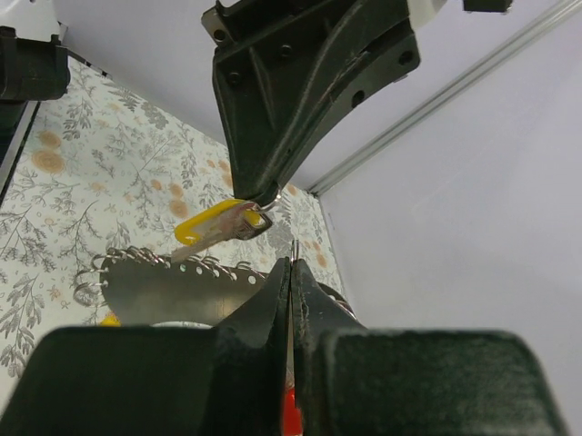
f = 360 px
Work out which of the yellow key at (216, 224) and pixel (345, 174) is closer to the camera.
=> the yellow key at (216, 224)
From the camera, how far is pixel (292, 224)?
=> about 88.4 centimeters
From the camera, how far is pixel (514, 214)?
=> about 71.4 centimeters
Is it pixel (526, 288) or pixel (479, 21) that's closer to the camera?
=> pixel (526, 288)
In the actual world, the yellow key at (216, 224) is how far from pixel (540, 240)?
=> about 71.4 centimeters
